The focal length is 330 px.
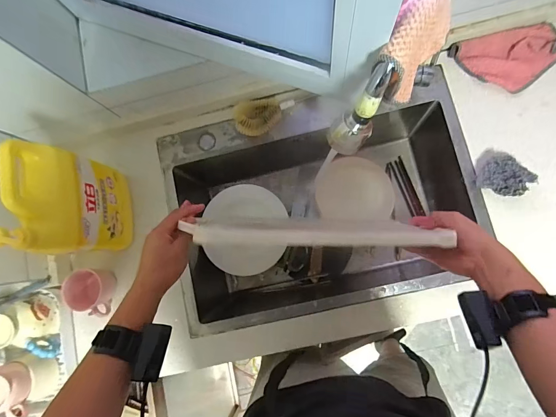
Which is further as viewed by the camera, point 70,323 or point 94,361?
point 70,323

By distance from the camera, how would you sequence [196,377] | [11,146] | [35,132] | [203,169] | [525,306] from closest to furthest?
[525,306]
[11,146]
[35,132]
[203,169]
[196,377]

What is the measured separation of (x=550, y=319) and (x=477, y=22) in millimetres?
579

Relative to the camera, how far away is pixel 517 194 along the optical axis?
627 mm

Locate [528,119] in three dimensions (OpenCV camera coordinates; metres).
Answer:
(0.514, -0.184, 0.664)

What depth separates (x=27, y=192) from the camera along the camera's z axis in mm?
518

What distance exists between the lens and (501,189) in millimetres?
633

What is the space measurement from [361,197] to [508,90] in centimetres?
38.0

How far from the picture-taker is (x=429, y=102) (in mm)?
695

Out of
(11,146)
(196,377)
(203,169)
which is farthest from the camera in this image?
(196,377)

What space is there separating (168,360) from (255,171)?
0.517 metres

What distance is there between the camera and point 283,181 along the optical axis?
921mm

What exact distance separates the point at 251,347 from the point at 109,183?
1.520 feet

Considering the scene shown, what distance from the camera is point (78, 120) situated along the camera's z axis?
720 millimetres

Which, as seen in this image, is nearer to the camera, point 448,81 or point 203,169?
point 448,81

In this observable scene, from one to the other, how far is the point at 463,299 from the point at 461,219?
12.9cm

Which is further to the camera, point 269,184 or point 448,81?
point 269,184

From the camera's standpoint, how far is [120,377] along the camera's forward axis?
42.6 cm

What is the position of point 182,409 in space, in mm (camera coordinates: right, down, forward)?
(-386, 816, 1349)

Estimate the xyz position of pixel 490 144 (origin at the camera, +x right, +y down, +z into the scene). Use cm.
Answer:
(44.0, -13.1, 66.8)

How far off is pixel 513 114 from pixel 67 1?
0.882m

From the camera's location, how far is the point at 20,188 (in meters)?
0.511

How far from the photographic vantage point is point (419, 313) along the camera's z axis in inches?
53.57
